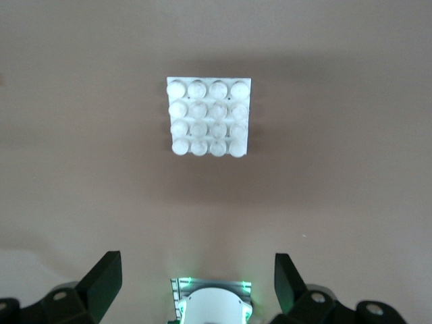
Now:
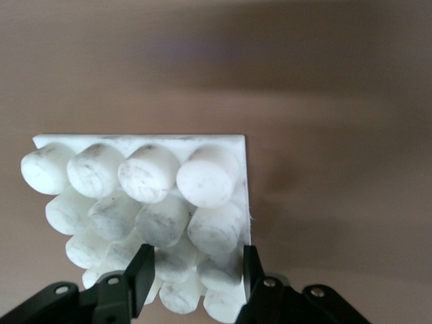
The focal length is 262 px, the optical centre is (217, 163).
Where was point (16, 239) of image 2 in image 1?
[84, 143]
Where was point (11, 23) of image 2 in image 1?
[117, 38]
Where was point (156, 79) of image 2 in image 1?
[169, 58]
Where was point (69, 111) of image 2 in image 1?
[133, 70]
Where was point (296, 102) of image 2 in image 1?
[213, 65]
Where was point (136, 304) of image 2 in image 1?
on the gripper
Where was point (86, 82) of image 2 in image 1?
[142, 58]
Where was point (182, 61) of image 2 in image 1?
[178, 52]
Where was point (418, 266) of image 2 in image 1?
[258, 122]
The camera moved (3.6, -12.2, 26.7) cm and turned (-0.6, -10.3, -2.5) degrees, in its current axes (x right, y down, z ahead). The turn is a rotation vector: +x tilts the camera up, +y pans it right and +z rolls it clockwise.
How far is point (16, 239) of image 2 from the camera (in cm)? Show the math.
Match in image 1: (84, 143)
Lens distortion: small
Corrected for the turn = (84, 143) rotated by (0.6, 10.3, 2.5) degrees = (140, 137)
Disparity in x = 140 - 16 = 124 px
Pixels from centre = 140 - 217 = -77 px
Depth = (focal length × move right - pixels from centre × move ahead) / disparity = (262 × 3.6 - (-77) × 26.7) / 124 = (943.2 - (-2055.9)) / 124 = 2999.1 / 124 = 24.2 cm
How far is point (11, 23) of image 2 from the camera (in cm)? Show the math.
Match in image 1: (117, 38)
Lens distortion: small
Corrected for the turn = (117, 38) rotated by (0.6, 10.3, 2.5) degrees = (173, 38)
Disparity in x = 173 - 11 = 162 px
Pixels from centre = 173 - 217 = -44 px
Depth = (focal length × move right - pixels from centre × move ahead) / disparity = (262 × 3.6 - (-44) × 26.7) / 162 = (943.2 - (-1174.8)) / 162 = 2118 / 162 = 13.1 cm
